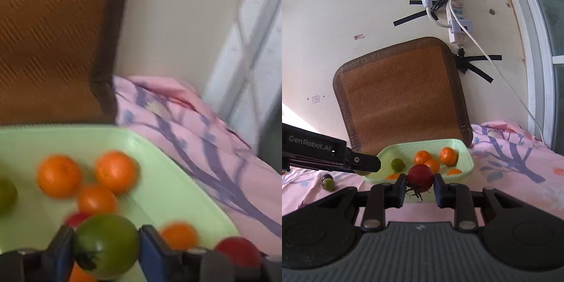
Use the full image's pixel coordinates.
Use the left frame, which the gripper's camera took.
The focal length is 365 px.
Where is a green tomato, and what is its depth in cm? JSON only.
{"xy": [108, 245], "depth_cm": 14.3}
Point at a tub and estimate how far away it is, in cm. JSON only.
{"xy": [161, 191], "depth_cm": 31.9}
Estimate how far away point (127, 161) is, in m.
0.325
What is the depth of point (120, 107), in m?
0.480
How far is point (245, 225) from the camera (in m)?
0.357
